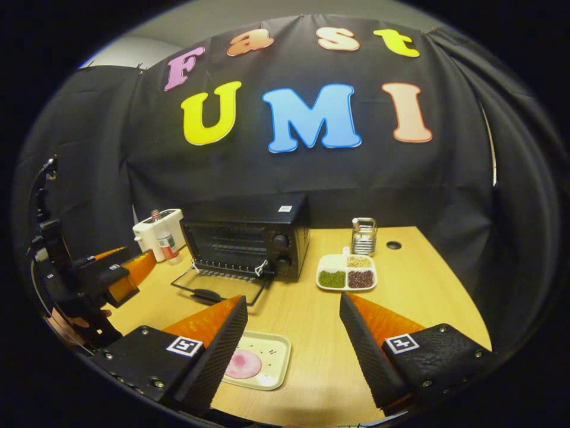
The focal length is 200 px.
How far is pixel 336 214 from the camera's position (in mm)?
684

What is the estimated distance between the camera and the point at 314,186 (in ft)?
2.185

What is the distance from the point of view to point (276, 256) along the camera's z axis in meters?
0.443

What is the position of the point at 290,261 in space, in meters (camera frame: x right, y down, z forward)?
(0.012, 0.126, 0.436)

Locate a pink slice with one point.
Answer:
[244, 364]

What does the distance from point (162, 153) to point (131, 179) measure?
12.21 inches

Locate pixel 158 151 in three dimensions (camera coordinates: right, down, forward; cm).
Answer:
(-67.3, -37.5, 79.2)

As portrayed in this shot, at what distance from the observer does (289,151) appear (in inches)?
25.27

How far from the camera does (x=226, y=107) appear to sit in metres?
0.633

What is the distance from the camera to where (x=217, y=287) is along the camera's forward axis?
431 millimetres

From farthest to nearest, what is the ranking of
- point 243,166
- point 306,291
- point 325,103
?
1. point 243,166
2. point 325,103
3. point 306,291

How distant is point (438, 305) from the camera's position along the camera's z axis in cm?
26.6

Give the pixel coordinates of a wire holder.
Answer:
(364, 235)

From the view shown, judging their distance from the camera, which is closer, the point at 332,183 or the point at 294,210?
the point at 294,210

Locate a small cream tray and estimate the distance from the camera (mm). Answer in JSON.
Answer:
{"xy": [275, 348], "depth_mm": 264}

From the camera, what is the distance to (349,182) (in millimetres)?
627

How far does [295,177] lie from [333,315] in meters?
0.518

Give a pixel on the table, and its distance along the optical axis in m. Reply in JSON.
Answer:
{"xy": [420, 292], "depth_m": 0.327}

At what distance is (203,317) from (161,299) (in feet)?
1.486

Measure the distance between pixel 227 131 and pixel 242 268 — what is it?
0.584 metres
